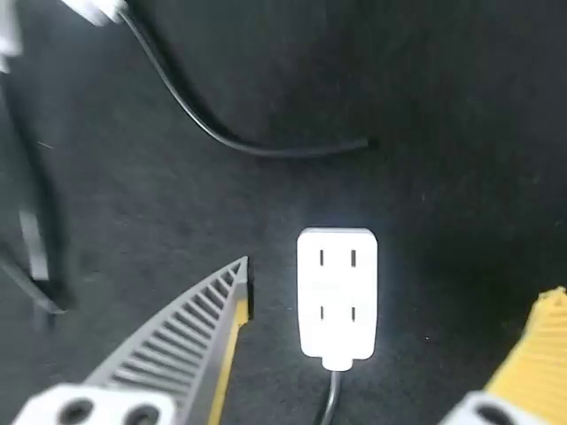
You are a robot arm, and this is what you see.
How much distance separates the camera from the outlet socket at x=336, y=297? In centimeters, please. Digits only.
15.6
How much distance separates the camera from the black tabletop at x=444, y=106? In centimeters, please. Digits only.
16.7
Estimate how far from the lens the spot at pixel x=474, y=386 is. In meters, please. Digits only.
0.172
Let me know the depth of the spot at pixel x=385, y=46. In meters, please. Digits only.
0.168
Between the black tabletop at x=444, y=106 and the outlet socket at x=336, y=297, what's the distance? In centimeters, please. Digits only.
9.0
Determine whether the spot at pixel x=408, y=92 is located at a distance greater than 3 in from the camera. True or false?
True
